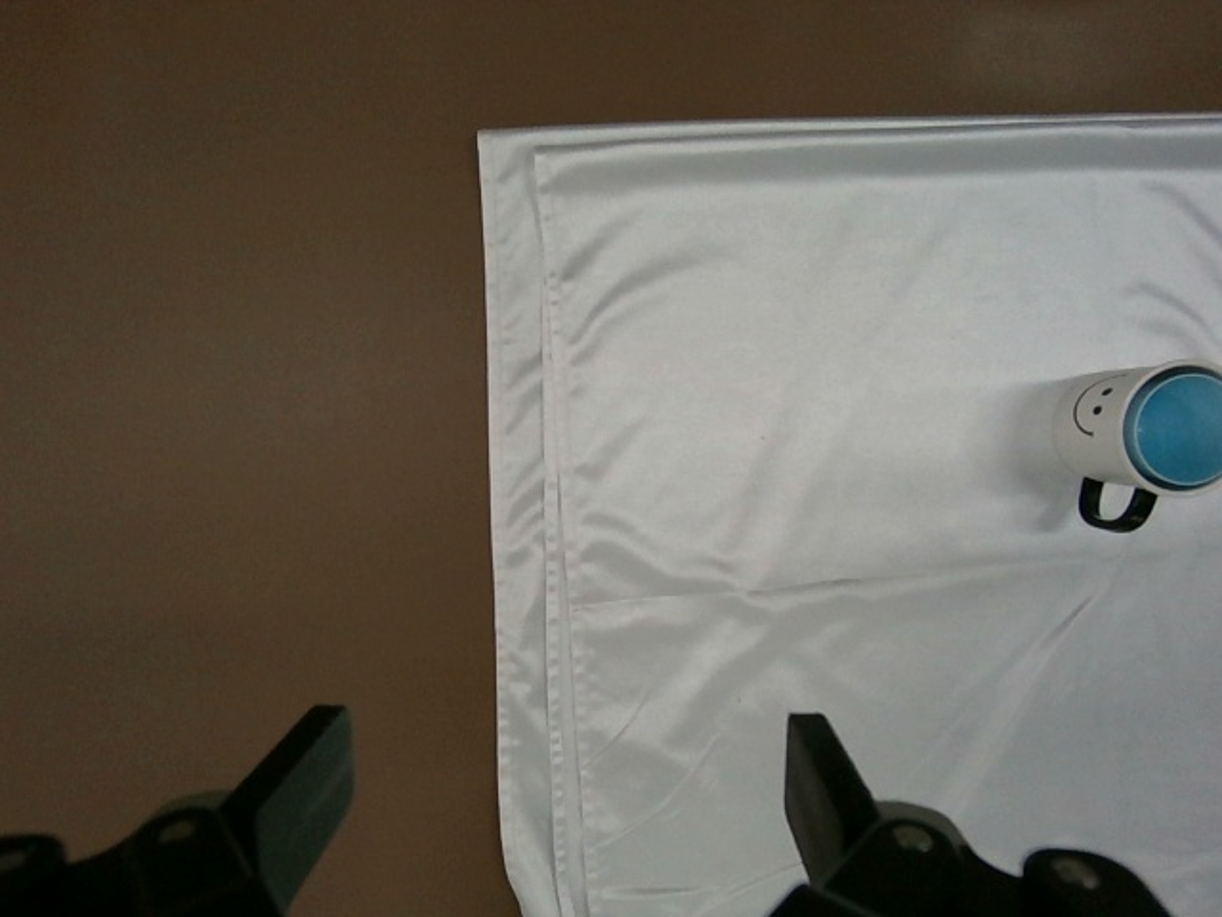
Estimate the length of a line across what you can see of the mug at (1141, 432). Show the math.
Physical span ~ 9.9 cm
Edge pixels: (1132, 369), (1152, 509)
Span in the image = sqrt((1152 - 1132)**2 + (509 - 369)**2) = 141 px
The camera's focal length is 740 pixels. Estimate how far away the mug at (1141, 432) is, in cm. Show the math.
Distance = focal length * physical span / span in the image = 740 * 9.9 / 141 = 52.0 cm
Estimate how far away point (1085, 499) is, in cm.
57.6
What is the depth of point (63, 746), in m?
0.598
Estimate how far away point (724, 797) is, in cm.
60.6
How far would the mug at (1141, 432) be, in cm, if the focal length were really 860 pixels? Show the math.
Distance = focal length * physical span / span in the image = 860 * 9.9 / 141 = 60.4 cm
